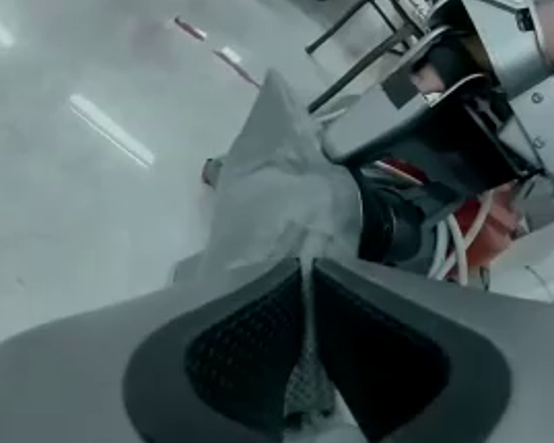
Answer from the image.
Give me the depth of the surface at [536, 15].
9.2 cm.
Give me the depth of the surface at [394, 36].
60.1 cm.
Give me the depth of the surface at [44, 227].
41.5 cm.
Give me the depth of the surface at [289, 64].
89.7 cm.
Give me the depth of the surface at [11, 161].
40.0 cm.
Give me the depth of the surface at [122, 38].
57.2 cm.
